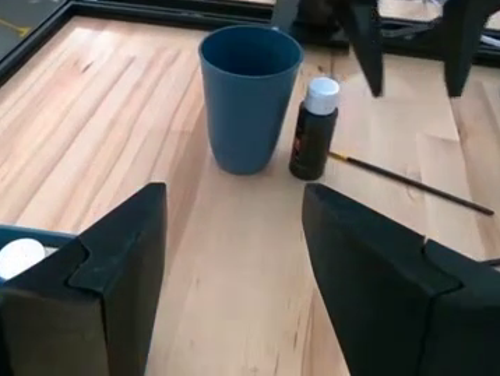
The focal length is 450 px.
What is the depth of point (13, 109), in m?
0.515
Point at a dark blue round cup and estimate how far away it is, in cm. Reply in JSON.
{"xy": [250, 55], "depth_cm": 41.5}
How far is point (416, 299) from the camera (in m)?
0.060
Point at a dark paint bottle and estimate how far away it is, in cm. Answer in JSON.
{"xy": [319, 111], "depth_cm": 38.0}
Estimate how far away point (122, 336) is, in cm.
6.9
